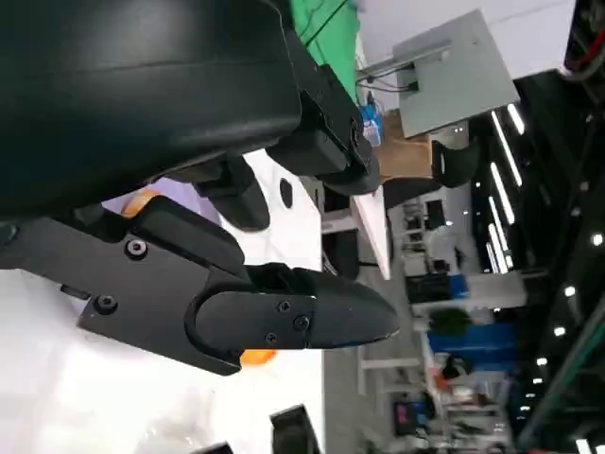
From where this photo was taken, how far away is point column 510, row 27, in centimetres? 197.5 centimetres
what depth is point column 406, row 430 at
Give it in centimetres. 411.6 centimetres
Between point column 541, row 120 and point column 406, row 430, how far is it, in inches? 153.4 inches
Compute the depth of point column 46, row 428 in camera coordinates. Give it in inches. 9.0 inches
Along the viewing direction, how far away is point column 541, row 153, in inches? 183.9 inches
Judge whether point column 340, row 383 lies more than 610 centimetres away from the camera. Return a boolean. False
